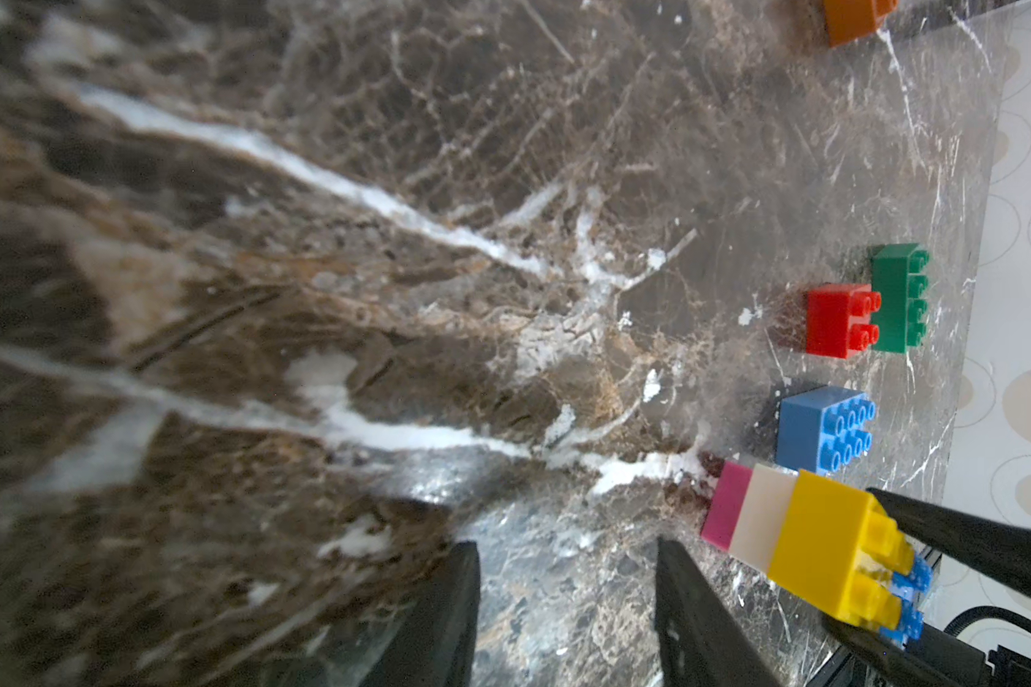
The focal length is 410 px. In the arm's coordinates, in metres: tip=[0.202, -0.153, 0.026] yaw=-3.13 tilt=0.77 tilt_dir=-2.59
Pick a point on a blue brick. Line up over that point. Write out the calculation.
Blue brick: pixel (826, 415)
Where the gripper would land: (520, 529)
Gap right in the image ~ 0.158 m
Gap up in the image ~ 0.003 m
Image right, in the arm's axes = (cos(yaw), sin(yaw)) = (cos(-3.13), sin(-3.13)) = (-1.000, -0.012)
Image up, in the arm's axes = (-sin(yaw), cos(yaw)) = (0.012, -1.000)
Move = gap right * image right + gap up * image up = 0.158 * (-1.000, -0.012) + 0.003 * (0.012, -1.000) = (-0.158, -0.005) m
Target = tip + move = (0.202, -0.153) + (-0.158, -0.005) = (0.044, -0.158) m
Length of the move = sqrt((-0.158)**2 + (-0.005)**2) = 0.158 m
Already lined up (within 0.02 m)? 0.158 >= 0.02, so no
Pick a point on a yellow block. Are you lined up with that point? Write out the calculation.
Yellow block: pixel (838, 527)
Where the gripper would land: (520, 529)
Gap right in the image ~ 0.070 m
Gap up in the image ~ -0.002 m
Image right, in the arm's axes = (cos(yaw), sin(yaw)) = (cos(-3.13), sin(-3.13)) = (-1.000, -0.012)
Image up, in the arm's axes = (-sin(yaw), cos(yaw)) = (0.012, -1.000)
Move = gap right * image right + gap up * image up = 0.070 * (-1.000, -0.012) + (-0.002) * (0.012, -1.000) = (-0.070, 0.001) m
Target = tip + move = (0.202, -0.153) + (-0.070, 0.001) = (0.132, -0.152) m
Length of the move = sqrt((-0.070)**2 + 0.001**2) = 0.070 m
Lined up (within 0.02 m)? 0.070 >= 0.02, so no
